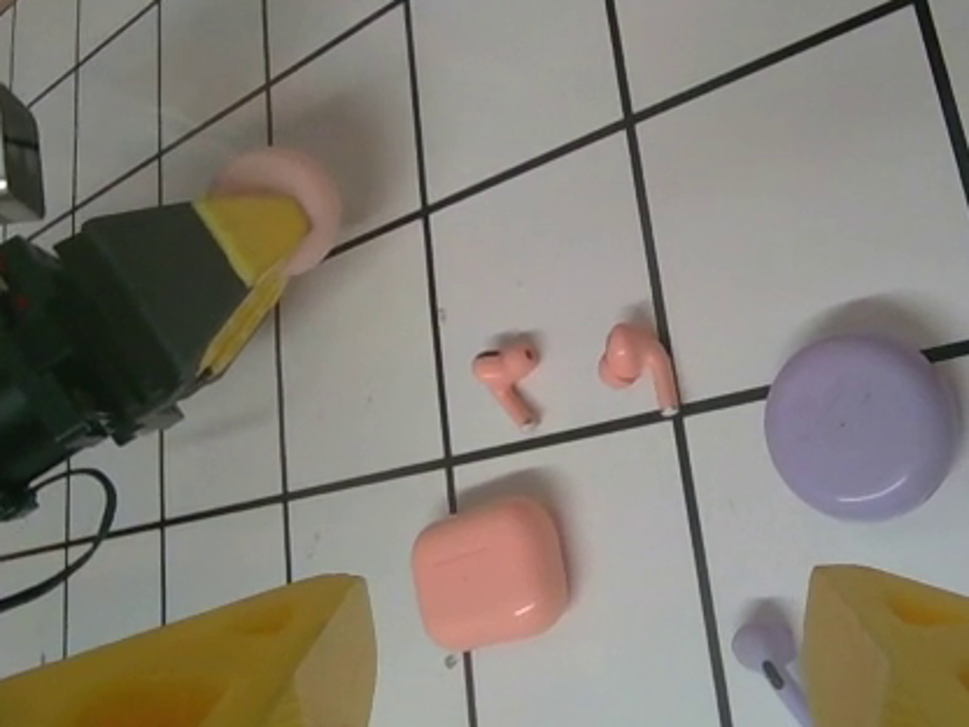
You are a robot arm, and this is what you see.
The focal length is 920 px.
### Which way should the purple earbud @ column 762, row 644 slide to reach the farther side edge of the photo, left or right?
left

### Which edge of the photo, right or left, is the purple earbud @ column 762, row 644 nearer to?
right

